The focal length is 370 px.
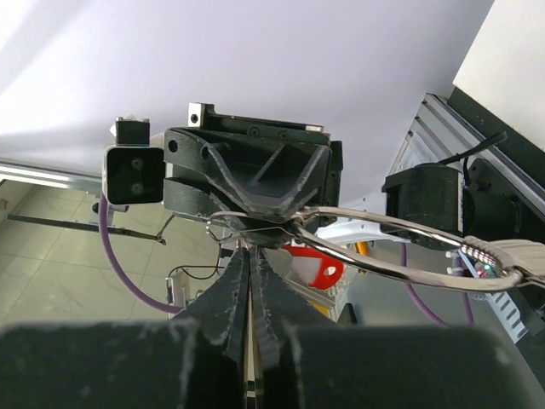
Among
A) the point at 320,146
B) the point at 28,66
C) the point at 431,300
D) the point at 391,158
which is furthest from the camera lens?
the point at 391,158

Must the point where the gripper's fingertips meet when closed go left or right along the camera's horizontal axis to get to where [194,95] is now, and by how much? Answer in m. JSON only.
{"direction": "left", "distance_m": 0.130}

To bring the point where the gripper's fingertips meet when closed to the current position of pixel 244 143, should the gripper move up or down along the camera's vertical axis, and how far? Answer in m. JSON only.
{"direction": "up", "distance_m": 0.055}

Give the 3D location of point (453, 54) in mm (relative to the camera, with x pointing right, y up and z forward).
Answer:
(293, 242, 608)

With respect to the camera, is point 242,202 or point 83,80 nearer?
point 242,202

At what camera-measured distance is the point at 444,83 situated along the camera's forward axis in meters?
0.641

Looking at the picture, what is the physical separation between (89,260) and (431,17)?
306.0 centimetres

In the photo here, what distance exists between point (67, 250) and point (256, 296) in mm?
3388

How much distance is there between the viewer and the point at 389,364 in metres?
0.031

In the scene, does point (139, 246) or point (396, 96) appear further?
point (139, 246)

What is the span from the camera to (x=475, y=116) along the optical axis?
0.526 m

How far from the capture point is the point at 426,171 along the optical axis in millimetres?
395

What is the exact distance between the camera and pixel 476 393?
0.030 meters

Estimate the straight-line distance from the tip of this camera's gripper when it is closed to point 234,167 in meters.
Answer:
0.075

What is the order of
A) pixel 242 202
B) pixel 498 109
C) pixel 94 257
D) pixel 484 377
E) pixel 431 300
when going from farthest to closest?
pixel 94 257
pixel 431 300
pixel 498 109
pixel 242 202
pixel 484 377

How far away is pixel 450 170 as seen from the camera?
0.392 metres

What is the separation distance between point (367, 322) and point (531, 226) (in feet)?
1.328

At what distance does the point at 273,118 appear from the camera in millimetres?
677

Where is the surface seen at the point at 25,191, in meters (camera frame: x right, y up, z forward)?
(-2.237, 0.119, 3.203)

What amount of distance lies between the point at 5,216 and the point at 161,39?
3198mm

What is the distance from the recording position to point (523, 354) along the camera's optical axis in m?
0.378

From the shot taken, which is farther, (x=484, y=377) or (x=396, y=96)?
(x=396, y=96)

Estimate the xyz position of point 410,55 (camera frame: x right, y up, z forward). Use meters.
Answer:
(0.226, 0.243, 0.612)

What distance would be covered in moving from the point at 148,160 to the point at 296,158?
0.113 metres

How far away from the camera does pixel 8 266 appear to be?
2756 millimetres

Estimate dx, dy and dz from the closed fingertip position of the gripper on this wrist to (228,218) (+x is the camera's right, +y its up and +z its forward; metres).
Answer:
(-0.012, 0.013, 0.023)

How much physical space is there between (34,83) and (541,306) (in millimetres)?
788
